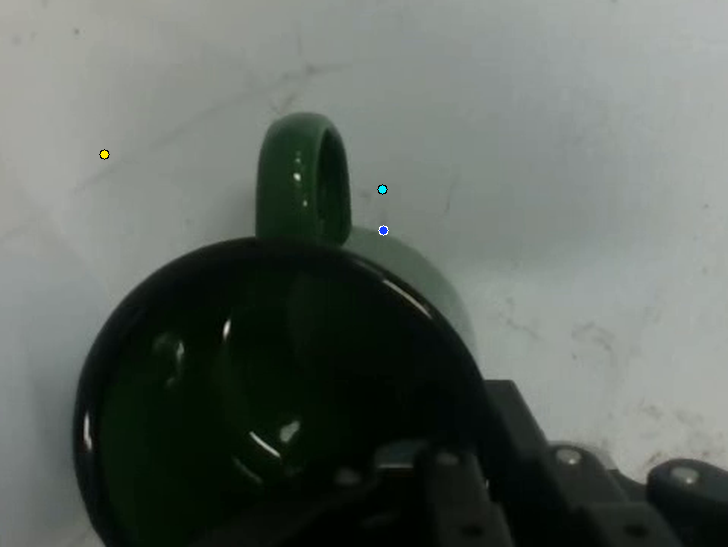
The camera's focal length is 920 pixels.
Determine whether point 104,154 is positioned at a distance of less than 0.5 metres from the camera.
Yep.
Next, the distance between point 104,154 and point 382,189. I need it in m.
0.086 metres.
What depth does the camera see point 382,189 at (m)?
0.268 metres.
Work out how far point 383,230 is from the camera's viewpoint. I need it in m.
0.269 metres.
